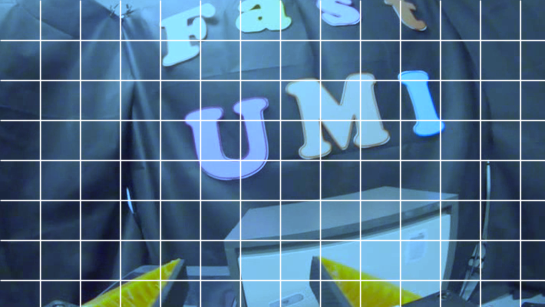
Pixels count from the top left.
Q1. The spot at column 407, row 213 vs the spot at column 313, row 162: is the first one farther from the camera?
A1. No.

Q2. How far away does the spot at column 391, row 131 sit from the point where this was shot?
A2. 0.77 m.

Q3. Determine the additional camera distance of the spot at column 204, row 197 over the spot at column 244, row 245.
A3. 0.42 m.

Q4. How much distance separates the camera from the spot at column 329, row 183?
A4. 0.74 m.

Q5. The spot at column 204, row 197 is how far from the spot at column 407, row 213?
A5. 0.57 m.

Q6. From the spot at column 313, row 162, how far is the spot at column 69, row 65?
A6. 0.88 m.

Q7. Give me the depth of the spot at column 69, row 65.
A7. 0.58 m.

